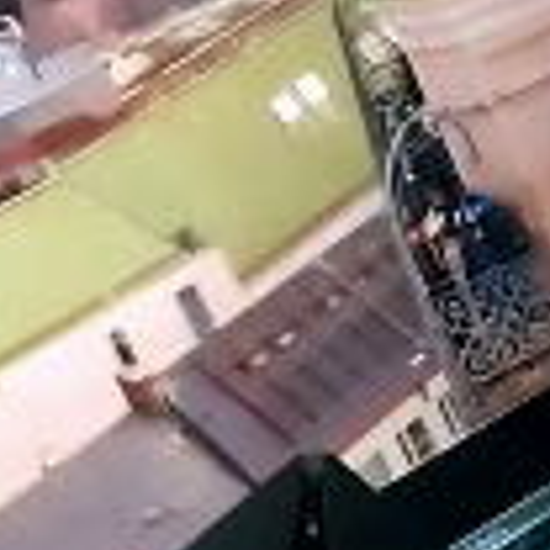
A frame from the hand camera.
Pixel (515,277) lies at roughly 0.510 meters from the camera.
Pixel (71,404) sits 0.447 meters from the camera.
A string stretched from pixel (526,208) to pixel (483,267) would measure 0.030 meters.
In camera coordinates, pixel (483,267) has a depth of 0.506 meters.
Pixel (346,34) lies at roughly 0.487 meters from the camera.
